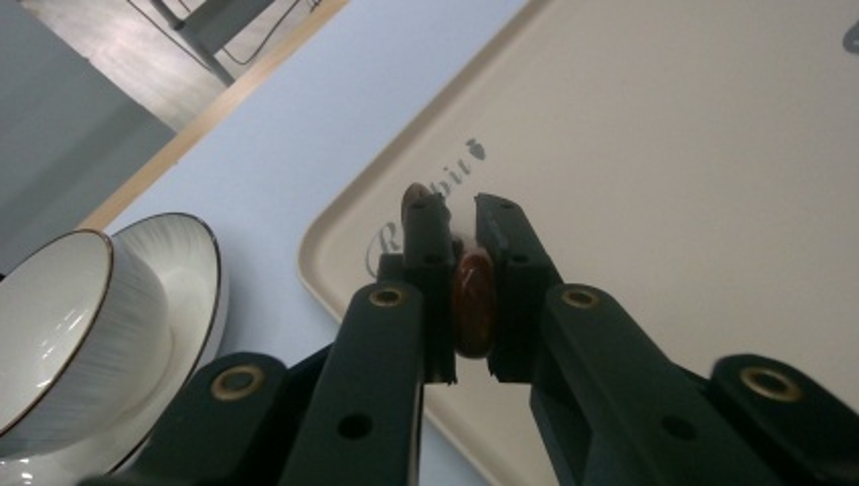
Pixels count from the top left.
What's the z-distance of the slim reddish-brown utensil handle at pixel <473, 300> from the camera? around 8.9 cm
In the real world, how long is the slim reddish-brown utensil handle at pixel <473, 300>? around 2.2 cm
